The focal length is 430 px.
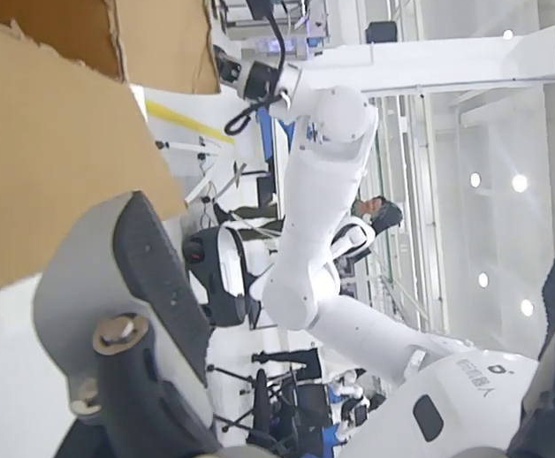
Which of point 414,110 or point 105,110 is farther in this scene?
point 414,110

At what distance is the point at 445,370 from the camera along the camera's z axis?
411 mm

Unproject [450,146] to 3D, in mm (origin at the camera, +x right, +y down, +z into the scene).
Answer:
(2805, -1354, 6504)

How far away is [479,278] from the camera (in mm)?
6492

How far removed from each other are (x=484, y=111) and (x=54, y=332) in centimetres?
690.6

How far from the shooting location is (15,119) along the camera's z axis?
8.69 inches

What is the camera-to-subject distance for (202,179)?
3.43m

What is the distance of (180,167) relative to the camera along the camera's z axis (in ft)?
10.00

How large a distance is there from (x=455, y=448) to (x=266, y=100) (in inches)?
17.81

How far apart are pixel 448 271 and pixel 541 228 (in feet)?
5.77

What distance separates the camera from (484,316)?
21.160 ft

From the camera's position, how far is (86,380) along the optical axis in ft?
0.29

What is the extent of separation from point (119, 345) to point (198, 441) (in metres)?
0.02

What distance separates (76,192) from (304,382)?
3.86 meters

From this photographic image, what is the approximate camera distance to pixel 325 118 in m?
0.55

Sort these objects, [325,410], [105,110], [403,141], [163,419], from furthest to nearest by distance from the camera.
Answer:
[403,141]
[325,410]
[105,110]
[163,419]

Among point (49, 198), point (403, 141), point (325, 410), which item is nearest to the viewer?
point (49, 198)

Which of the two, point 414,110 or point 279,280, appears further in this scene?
point 414,110

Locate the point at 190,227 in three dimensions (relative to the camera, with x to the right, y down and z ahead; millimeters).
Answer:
(-603, -12, 3164)

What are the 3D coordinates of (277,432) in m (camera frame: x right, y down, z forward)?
(-0.001, 1.557, 3.331)

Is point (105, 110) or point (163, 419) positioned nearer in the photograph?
point (163, 419)

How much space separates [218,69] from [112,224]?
50.1 cm

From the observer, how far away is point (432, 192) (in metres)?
6.55
